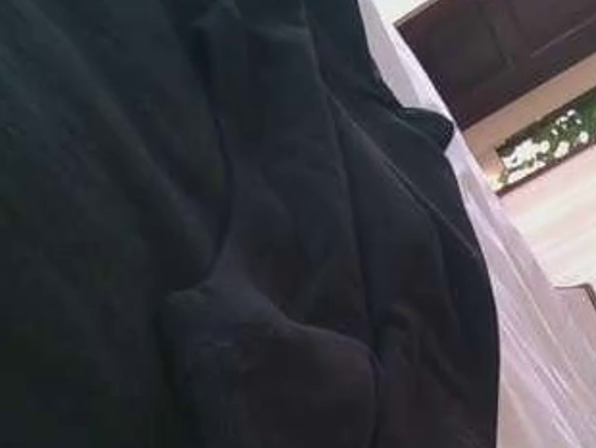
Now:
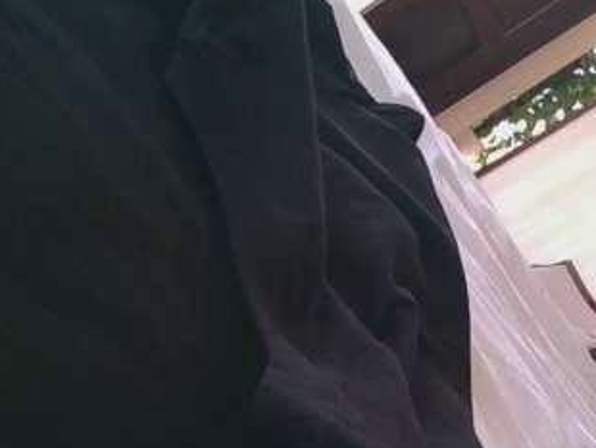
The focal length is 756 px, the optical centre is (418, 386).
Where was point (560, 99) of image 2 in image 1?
[584, 121]
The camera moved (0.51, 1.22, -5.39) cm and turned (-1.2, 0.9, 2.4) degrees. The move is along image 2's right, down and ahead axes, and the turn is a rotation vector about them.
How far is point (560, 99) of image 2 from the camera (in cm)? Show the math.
Same point in image 1: (584, 121)
Lens distortion: small
Without the rotation = (584, 121) rotated by (1.2, -0.9, -2.4) degrees = (561, 97)
Shift in y = 97 - 99 = -2 px, too small to triangulate
Depth: about 504.8 cm
